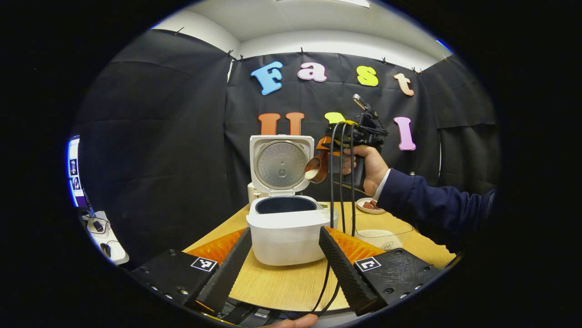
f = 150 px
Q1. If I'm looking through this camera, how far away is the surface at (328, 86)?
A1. 33.5 inches

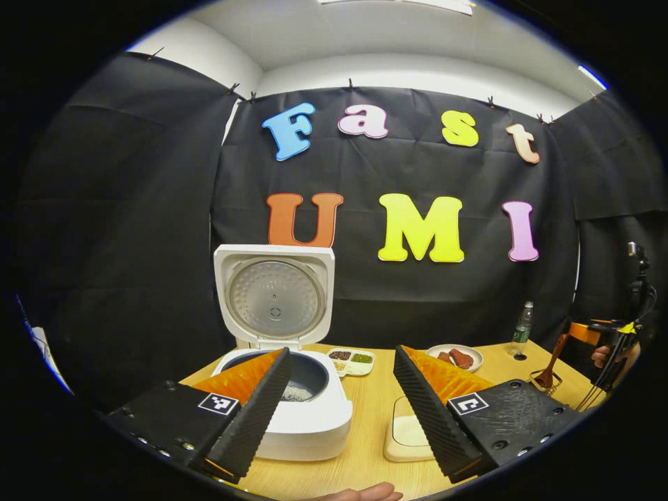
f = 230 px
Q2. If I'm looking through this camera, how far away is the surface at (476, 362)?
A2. 19.1 inches

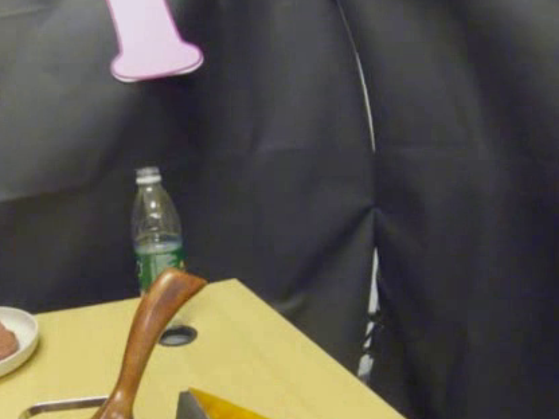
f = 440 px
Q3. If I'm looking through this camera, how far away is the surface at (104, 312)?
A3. 23.1 inches

